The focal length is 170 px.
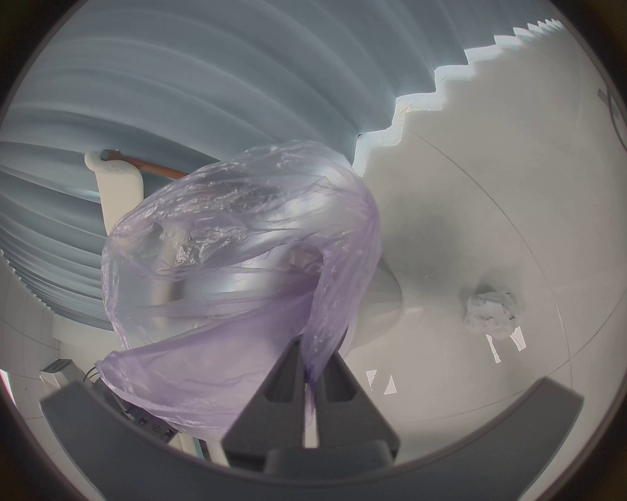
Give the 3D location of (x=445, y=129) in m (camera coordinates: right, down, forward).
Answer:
(0.360, -0.330, 0.322)

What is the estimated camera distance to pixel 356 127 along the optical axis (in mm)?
481

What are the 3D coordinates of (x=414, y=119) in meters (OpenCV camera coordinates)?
(0.316, -0.411, 0.396)

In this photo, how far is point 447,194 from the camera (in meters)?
0.313

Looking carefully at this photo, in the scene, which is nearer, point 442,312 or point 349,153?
point 442,312

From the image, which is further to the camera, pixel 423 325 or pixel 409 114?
pixel 409 114

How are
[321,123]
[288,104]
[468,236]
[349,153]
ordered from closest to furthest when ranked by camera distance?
[468,236] < [288,104] < [321,123] < [349,153]

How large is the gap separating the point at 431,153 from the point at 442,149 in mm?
32

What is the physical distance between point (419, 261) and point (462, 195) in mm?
179

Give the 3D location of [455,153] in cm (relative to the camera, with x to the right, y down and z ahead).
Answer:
(34.9, -24.0, 30.4)

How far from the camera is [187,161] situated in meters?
0.424

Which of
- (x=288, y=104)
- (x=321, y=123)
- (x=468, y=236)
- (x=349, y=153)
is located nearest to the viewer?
(x=468, y=236)

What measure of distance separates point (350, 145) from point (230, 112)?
1.250ft

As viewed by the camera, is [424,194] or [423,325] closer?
[423,325]

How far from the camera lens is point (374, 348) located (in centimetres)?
36.4

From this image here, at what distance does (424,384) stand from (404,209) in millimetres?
405

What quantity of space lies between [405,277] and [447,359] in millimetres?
198

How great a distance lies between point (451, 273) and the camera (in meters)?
0.283

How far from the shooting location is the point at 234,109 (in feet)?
1.165

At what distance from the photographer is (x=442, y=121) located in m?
0.329

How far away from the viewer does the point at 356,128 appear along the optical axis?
0.485m

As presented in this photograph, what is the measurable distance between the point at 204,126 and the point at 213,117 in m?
0.038

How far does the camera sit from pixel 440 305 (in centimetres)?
28.6
